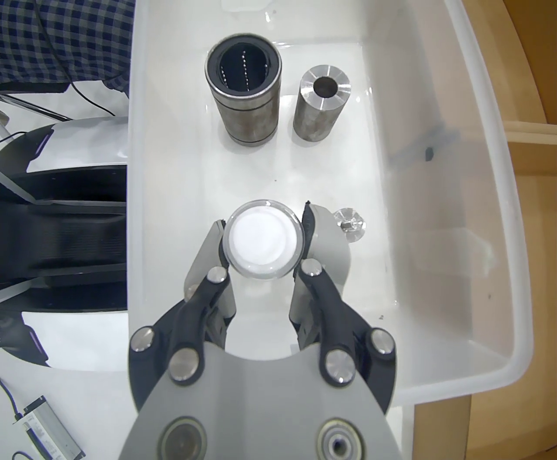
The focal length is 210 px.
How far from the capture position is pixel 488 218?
10.3 centimetres

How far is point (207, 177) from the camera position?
20.2 cm

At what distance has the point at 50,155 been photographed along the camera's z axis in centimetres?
44.1

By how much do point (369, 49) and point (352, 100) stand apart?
0.059 m

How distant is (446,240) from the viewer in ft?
0.435

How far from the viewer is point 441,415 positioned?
14.3 centimetres

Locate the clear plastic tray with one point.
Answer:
(478, 209)

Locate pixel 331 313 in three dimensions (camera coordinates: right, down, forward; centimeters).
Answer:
(2.1, 3.2, 7.1)

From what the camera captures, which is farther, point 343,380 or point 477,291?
point 477,291

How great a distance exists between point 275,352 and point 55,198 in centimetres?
70.9

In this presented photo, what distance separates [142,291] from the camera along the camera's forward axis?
0.100 meters

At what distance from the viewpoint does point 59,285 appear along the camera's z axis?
49.4 cm

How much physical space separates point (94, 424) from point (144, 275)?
695 millimetres

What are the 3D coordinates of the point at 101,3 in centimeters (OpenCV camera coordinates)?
(-26.6, -34.6, 29.2)

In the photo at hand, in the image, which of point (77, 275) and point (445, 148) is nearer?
point (445, 148)

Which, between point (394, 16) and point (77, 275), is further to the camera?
point (77, 275)

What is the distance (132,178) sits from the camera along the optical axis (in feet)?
0.339

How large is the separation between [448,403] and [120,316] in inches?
20.54
